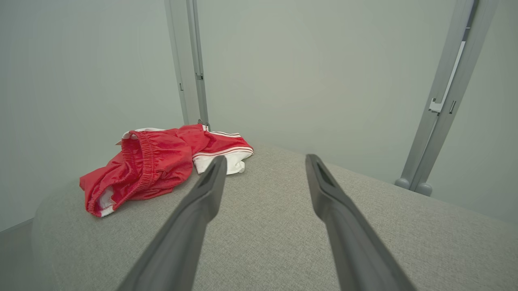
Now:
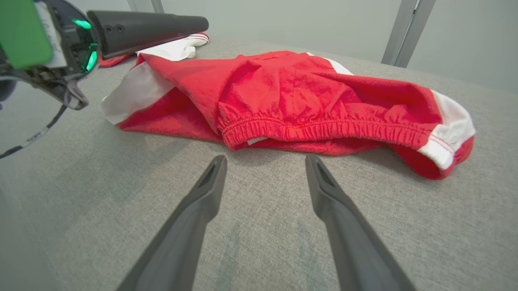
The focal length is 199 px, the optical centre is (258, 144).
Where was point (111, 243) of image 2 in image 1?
out of view
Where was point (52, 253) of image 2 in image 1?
out of view
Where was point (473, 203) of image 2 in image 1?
out of view
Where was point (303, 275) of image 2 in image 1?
out of view
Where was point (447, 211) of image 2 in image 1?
out of view
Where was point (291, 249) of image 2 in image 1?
out of view
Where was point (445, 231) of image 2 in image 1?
out of view
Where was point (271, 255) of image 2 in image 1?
out of view
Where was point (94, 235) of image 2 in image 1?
out of view
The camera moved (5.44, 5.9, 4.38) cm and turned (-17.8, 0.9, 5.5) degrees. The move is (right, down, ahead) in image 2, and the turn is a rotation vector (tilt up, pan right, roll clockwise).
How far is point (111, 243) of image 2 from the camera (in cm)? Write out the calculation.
Same point in image 1: out of view, so can't triangulate
Estimated depth ~ 14.6 cm
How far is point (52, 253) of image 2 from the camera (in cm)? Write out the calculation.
Same point in image 1: out of view, so can't triangulate
Estimated depth ~ 14.0 cm
